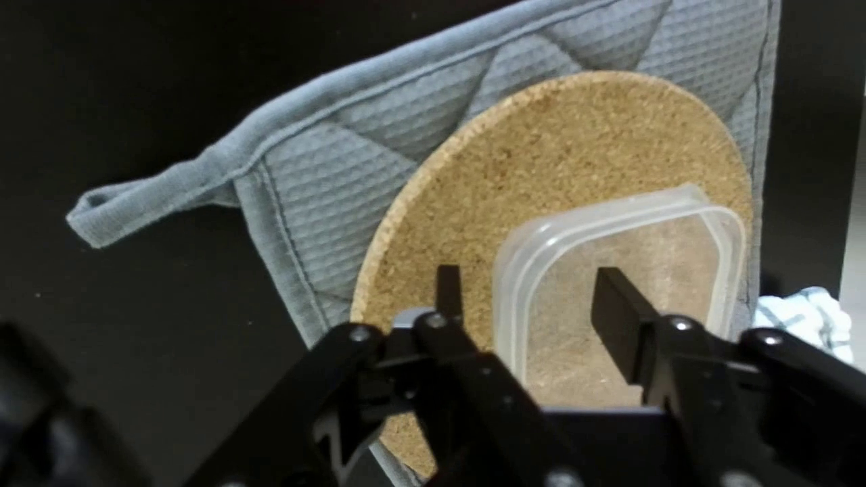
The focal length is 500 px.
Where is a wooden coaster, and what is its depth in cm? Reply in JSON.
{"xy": [603, 136], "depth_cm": 17.0}
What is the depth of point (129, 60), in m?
0.124
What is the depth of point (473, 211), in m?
0.161
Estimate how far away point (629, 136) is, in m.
0.173
